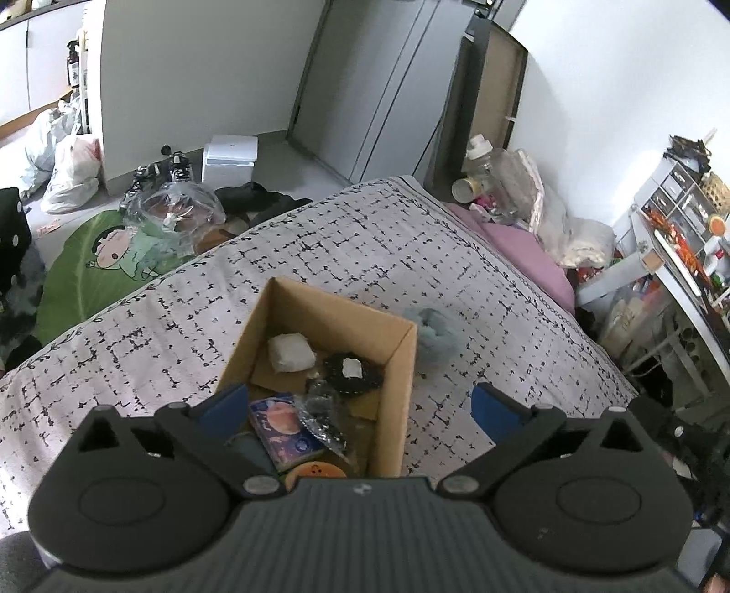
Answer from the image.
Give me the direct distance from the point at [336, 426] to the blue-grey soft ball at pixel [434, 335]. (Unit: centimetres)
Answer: Around 16.0 cm, point to point.
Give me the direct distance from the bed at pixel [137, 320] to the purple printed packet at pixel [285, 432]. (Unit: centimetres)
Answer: Around 21.6 cm, point to point.
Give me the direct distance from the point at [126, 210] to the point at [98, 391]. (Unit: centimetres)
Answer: Around 89.2 cm, point to point.
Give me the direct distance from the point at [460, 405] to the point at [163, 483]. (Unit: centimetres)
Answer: Around 39.8 cm, point to point.
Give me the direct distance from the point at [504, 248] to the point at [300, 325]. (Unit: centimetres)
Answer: Around 50.7 cm, point to point.
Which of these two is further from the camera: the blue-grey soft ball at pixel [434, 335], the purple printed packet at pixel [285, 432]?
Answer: The blue-grey soft ball lies farther out.
